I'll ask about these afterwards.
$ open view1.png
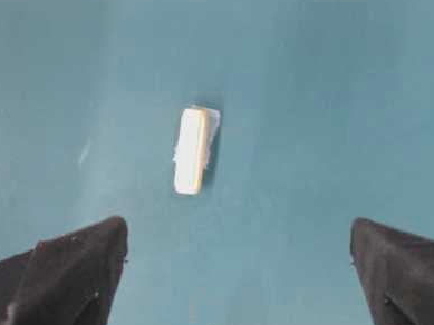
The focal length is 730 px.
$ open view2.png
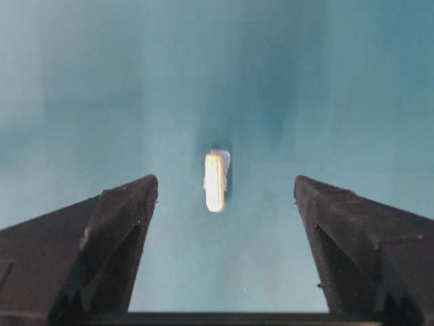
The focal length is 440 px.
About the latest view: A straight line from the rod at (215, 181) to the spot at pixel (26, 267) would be 110 mm long.
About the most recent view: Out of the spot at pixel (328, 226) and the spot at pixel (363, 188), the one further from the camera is the spot at pixel (363, 188).
